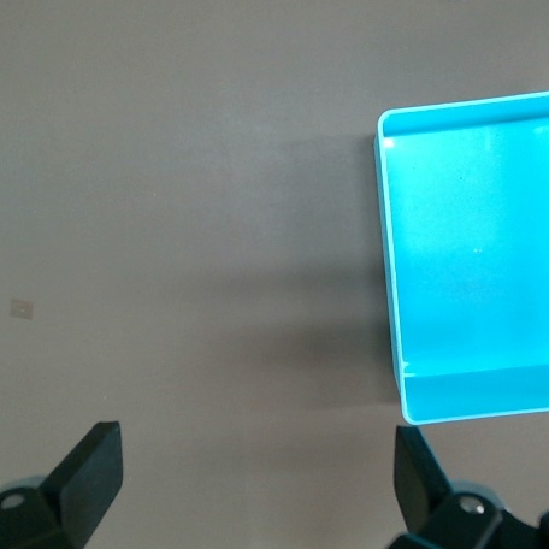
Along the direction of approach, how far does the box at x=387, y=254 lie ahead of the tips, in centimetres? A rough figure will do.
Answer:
33
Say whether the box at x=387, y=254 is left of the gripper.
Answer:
No
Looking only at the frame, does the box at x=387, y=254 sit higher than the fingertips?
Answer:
Yes
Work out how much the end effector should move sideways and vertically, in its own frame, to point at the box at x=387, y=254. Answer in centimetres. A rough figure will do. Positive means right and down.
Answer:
11, -4
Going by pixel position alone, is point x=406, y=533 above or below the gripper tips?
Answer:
Below
